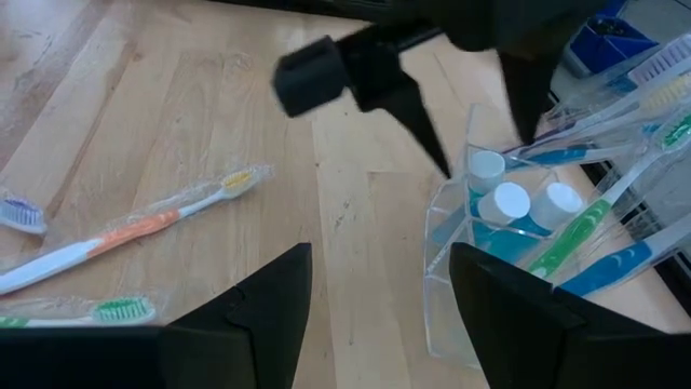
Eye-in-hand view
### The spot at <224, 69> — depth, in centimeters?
38.2 cm

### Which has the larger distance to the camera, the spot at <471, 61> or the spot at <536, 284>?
the spot at <471, 61>

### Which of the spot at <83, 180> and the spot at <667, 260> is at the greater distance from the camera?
the spot at <667, 260>

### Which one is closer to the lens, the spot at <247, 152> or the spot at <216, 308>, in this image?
the spot at <216, 308>

